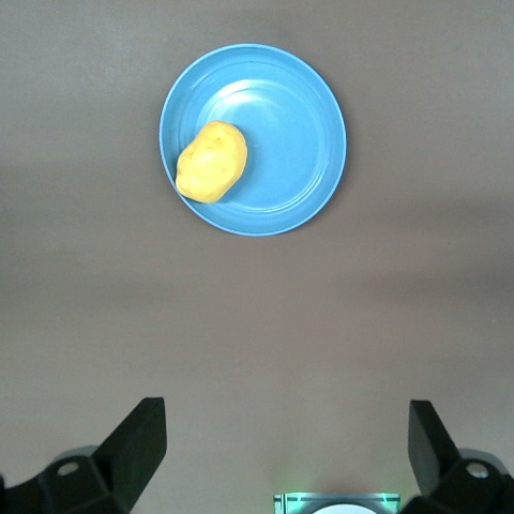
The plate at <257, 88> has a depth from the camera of 0.443 m.
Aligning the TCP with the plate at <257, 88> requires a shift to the left.
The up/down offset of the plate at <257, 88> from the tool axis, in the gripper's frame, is 0.209 m up.
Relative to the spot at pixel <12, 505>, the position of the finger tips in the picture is higher.
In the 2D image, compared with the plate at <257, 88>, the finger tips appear lower.
